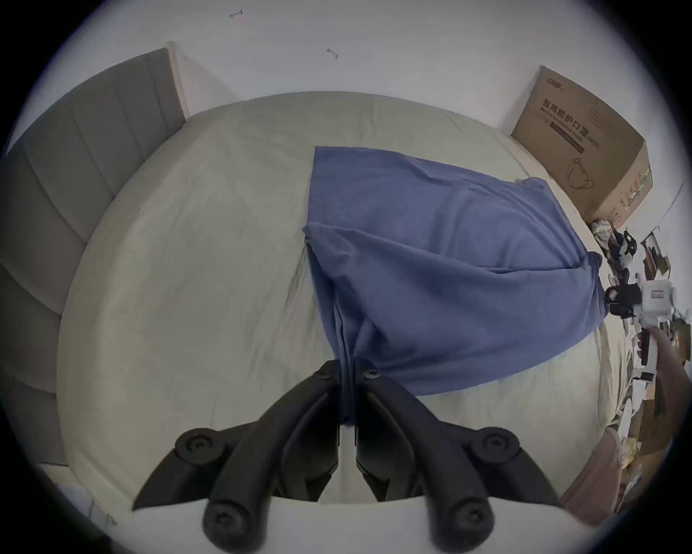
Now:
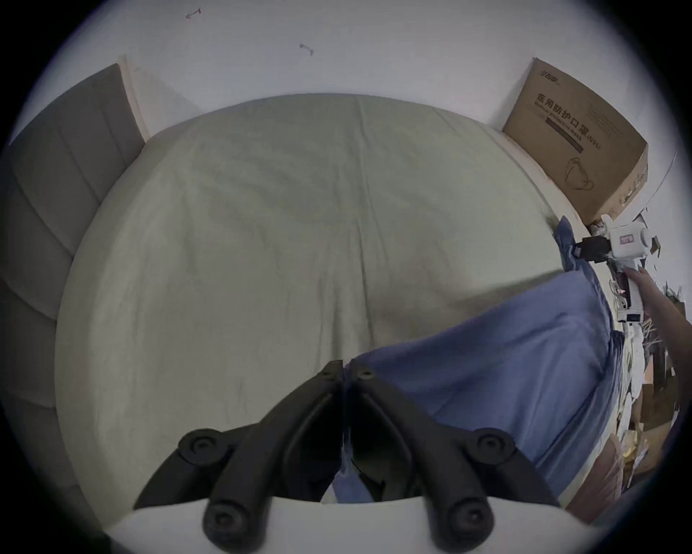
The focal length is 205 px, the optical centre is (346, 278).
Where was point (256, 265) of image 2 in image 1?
[279, 186]
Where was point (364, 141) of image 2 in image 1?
[371, 126]
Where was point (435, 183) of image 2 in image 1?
[423, 156]
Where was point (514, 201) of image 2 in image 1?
[499, 179]
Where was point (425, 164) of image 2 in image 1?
[418, 144]
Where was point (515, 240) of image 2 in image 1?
[491, 201]
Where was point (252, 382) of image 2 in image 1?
[259, 248]
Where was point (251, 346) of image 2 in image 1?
[265, 227]
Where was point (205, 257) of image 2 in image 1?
[242, 182]
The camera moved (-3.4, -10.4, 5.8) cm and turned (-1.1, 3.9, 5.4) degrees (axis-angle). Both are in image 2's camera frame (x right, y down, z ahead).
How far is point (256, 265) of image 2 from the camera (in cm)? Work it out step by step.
Same point in image 1: (279, 186)
Lens distortion: too large to triangulate
Depth by eye ≈ 17.6 cm
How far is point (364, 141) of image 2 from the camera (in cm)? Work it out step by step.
Same point in image 1: (371, 126)
Lens distortion: too large to triangulate
Depth by eye ≈ 30.4 cm
